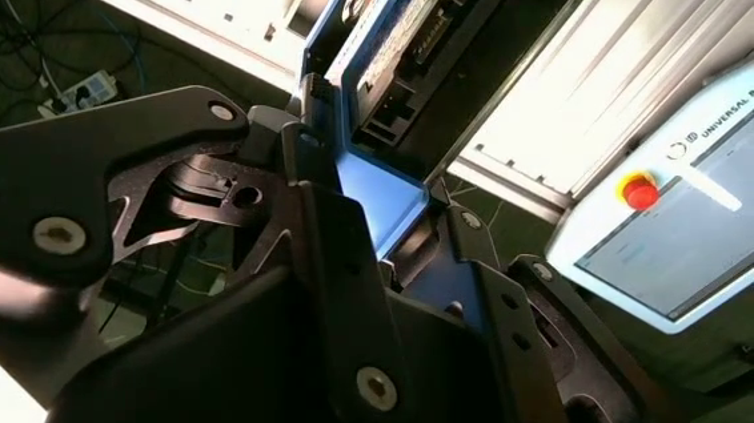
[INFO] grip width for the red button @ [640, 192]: 3.1 cm
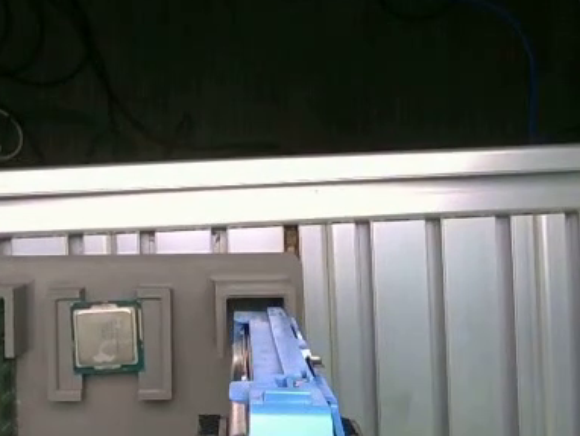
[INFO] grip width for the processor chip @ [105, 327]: 3.5 cm
